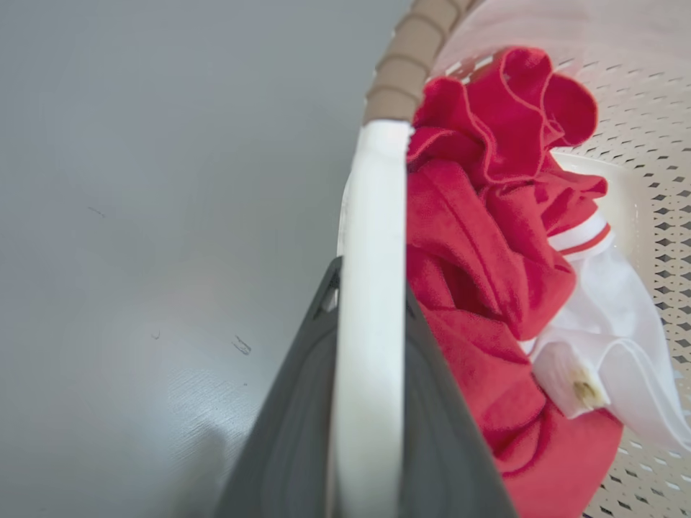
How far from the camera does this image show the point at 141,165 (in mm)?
215

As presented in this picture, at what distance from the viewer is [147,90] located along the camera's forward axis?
214mm

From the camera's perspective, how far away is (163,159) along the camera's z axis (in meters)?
0.217

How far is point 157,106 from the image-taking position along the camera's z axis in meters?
0.215

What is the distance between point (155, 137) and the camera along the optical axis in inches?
8.47

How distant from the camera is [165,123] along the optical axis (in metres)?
0.216

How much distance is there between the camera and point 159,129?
21.6 cm
